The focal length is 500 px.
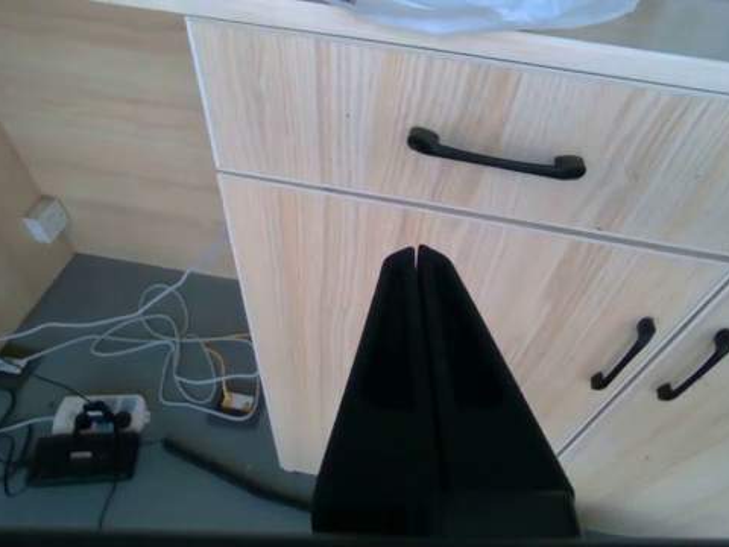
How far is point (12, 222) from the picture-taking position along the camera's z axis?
115.1cm

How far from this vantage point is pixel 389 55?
31.8cm

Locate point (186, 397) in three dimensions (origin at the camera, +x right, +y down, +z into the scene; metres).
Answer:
(-0.390, 0.276, 1.132)

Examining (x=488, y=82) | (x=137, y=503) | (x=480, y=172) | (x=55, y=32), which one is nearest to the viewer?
(x=488, y=82)

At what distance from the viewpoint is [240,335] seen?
1.231 metres

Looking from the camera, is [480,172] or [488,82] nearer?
[488,82]

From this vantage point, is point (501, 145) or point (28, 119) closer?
point (501, 145)

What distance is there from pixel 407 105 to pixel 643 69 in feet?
0.461

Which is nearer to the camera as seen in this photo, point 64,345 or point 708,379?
point 708,379

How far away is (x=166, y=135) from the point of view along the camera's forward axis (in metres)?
1.017

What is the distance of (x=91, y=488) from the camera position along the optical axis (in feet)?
3.325

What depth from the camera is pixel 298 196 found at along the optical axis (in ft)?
1.366

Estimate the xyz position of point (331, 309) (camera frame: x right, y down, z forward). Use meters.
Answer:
(-0.031, 0.038, 0.531)

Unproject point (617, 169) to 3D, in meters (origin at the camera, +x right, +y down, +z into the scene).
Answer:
(0.172, -0.070, 0.336)

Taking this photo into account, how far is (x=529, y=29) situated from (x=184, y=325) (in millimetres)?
1122

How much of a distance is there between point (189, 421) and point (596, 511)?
0.822 metres

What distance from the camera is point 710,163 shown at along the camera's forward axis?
0.319 m

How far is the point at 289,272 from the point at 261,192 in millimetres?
101

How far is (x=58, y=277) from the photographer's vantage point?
1.317 metres

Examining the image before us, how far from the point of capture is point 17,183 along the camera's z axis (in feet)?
3.744

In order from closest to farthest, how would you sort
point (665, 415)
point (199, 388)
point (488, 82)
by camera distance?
point (488, 82)
point (665, 415)
point (199, 388)

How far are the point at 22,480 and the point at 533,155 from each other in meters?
1.149

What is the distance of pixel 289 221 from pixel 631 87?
0.272 meters
